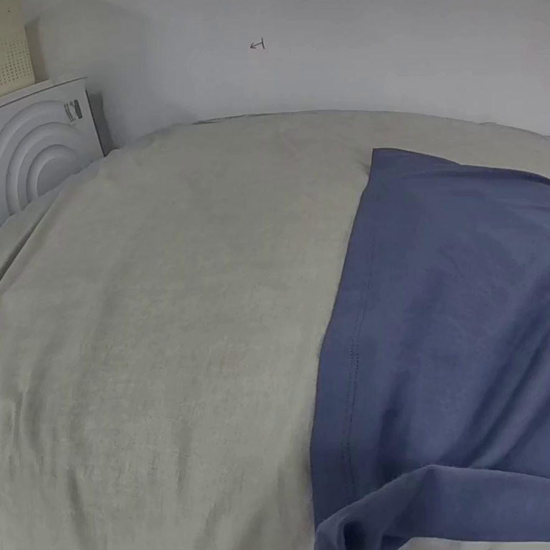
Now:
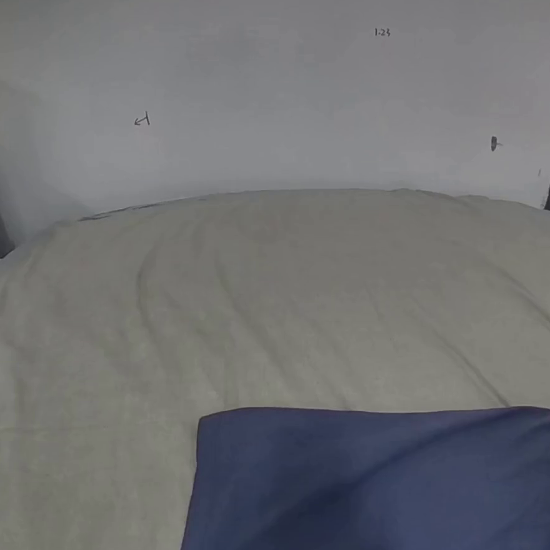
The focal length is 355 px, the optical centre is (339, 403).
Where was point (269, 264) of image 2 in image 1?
[392, 139]
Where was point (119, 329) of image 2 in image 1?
[278, 156]
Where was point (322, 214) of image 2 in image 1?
[425, 124]
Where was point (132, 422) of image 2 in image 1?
[308, 186]
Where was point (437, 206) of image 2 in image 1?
[520, 135]
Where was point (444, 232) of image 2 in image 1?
[527, 147]
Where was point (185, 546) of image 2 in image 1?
[366, 227]
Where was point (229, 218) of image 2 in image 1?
[345, 120]
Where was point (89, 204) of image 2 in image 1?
[199, 113]
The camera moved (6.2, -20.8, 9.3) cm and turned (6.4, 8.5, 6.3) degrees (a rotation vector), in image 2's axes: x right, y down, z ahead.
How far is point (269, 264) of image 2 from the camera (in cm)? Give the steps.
Match in image 1: (392, 139)
Lens distortion: too large to triangulate
Estimated depth ≈ 45.8 cm
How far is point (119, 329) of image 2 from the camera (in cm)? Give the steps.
Match in image 1: (278, 156)
Lens distortion: too large to triangulate
Estimated depth ≈ 35.5 cm
